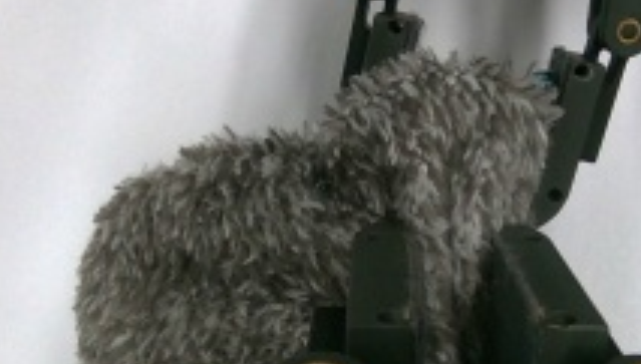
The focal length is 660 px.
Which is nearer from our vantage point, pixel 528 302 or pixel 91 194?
pixel 528 302

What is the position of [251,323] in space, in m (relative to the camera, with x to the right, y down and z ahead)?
(-0.010, 0.021, 0.097)

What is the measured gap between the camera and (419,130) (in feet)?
0.31

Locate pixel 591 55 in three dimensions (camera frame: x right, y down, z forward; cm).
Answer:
(5.9, -2.7, 13.8)

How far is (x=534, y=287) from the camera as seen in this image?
0.259ft

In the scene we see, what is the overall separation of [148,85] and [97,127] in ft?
0.07

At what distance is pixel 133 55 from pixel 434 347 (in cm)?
16.3

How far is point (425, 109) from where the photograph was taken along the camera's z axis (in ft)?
0.31

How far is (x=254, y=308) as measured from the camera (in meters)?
0.10

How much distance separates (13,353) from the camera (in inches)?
7.20

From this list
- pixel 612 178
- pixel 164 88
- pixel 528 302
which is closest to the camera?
pixel 528 302

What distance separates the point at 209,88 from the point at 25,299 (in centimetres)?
8.1

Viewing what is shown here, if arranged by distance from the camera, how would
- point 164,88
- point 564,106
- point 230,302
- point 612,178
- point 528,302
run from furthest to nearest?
point 164,88 → point 612,178 → point 564,106 → point 230,302 → point 528,302

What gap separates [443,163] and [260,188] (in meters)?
0.03

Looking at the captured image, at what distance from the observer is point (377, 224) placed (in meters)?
0.10

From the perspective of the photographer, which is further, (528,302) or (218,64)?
(218,64)

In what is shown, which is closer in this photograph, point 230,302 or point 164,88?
point 230,302

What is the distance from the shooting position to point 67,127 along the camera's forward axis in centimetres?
20.9

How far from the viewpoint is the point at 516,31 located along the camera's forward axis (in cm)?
21.3

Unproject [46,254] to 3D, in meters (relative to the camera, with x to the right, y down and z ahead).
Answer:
(-0.077, 0.021, 0.193)

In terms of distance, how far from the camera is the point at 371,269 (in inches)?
3.30
